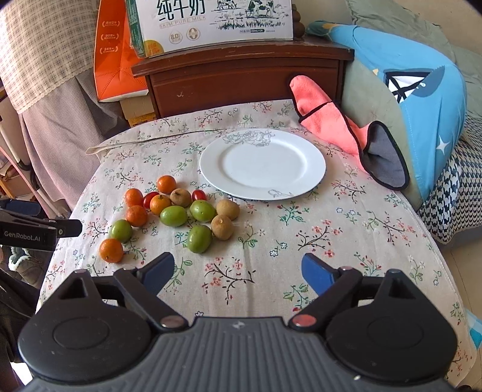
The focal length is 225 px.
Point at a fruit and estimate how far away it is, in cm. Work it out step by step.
Position in the image: (180, 211)
Endpoints: (173, 205), (173, 227)
Apparent size = 227 − 205 = 22 px
Actual size ≈ 2.8 cm
Depth = focal length × actual size ÷ apparent size = 225 × 2.8 ÷ 22 = 28.6 cm
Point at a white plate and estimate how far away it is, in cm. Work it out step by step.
Position in the image: (262, 163)
Endpoints: (198, 164), (326, 164)
Apparent size = 326 − 198 = 128 px
Actual size ≈ 20.6 cm
Depth = focal length × actual size ÷ apparent size = 225 × 20.6 ÷ 128 = 36.2 cm
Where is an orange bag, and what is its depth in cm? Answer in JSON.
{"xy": [118, 60], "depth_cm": 46.7}
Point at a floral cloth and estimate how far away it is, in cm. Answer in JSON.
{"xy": [331, 235], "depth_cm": 26.0}
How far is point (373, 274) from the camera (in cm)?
21.8
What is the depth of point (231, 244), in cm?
26.1
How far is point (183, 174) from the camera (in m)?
0.367
